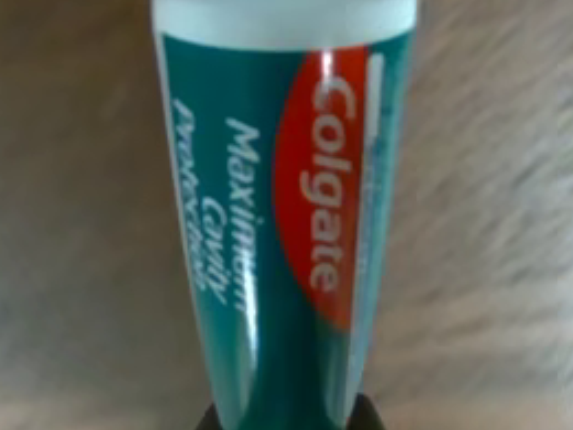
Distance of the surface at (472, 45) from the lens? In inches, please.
3.0 inches.
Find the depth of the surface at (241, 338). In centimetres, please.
I'd say 6.9 centimetres.
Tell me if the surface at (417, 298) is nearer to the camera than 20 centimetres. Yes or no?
Yes
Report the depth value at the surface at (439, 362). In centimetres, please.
It's 9.8 centimetres away.
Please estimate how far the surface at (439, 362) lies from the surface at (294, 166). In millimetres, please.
About 46 millimetres, straight-line.
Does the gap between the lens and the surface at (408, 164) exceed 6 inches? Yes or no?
No
